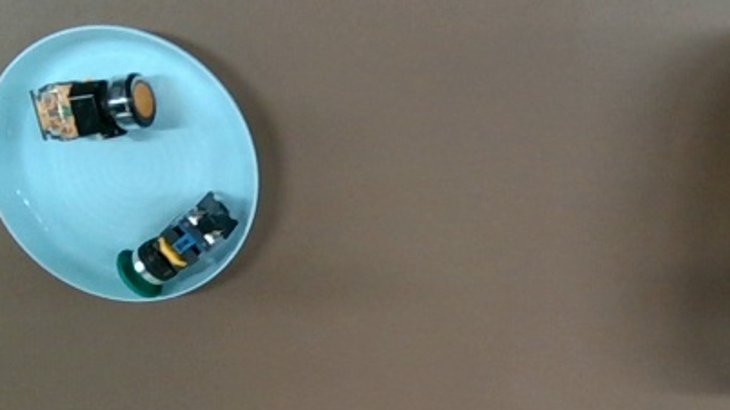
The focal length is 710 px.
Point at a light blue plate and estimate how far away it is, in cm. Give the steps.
Position in the image: (84, 200)
Edges: (118, 28), (118, 300)
Apparent span = 300 − 28 = 272 px
Physical span ≈ 18.3 cm
Depth = focal length × physical span / apparent span = 710 × 18.3 / 272 = 47.8 cm
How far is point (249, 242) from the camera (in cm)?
49.4
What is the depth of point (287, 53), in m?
0.451
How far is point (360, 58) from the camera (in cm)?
45.0
